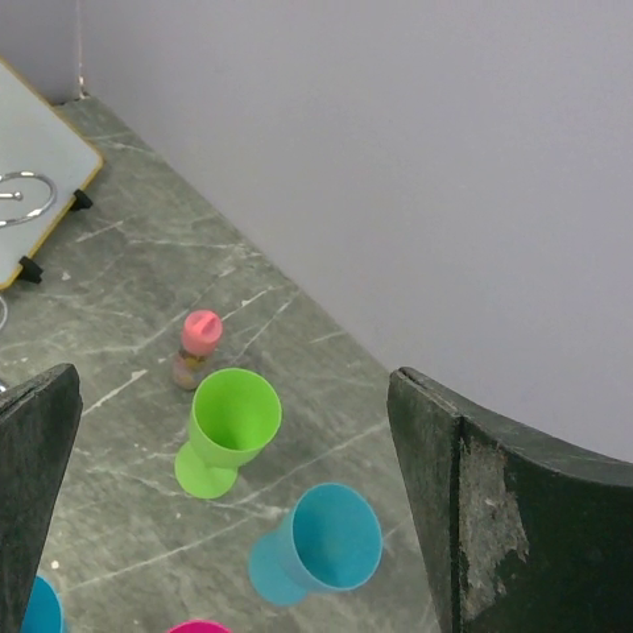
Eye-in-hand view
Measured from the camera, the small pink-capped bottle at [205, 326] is 22.0 inches away.
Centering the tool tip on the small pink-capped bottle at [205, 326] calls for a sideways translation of 2.0 inches to the left.
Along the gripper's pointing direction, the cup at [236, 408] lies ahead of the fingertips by 7.1 inches.
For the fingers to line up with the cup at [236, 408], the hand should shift 0.6 inches to the left.
